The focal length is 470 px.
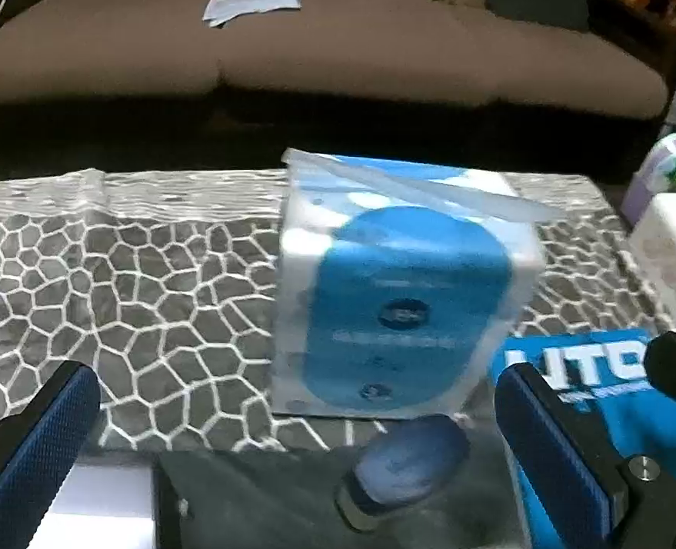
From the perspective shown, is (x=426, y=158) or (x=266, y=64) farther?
(x=426, y=158)

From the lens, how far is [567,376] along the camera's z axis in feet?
1.006

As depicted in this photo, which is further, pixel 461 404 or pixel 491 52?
pixel 491 52

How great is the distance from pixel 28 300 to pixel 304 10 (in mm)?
896

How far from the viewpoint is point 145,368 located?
13.36 inches

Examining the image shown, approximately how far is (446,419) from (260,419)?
13.6cm

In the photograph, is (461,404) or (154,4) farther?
(154,4)

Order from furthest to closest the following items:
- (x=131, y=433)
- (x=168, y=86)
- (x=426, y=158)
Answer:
(x=426, y=158) → (x=168, y=86) → (x=131, y=433)

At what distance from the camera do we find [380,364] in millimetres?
277

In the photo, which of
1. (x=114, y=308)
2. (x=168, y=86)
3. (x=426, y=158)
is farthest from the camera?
(x=426, y=158)

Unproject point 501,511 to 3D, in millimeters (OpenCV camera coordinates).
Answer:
(118, 170, 295)

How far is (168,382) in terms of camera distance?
0.335 metres

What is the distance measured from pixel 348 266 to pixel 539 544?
19.6cm

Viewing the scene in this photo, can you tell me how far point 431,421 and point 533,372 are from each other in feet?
0.531

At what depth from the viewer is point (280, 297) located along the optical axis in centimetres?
23.3

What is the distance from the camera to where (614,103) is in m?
1.079

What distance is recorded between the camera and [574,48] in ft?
3.687

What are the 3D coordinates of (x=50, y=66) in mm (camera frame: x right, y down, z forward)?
(-599, -428, 791)

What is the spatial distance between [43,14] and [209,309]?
43.76 inches

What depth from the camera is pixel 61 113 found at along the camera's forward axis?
0.872 metres

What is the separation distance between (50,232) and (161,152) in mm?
638

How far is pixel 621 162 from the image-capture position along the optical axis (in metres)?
1.271

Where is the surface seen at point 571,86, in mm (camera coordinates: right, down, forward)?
(604, -457, 1033)
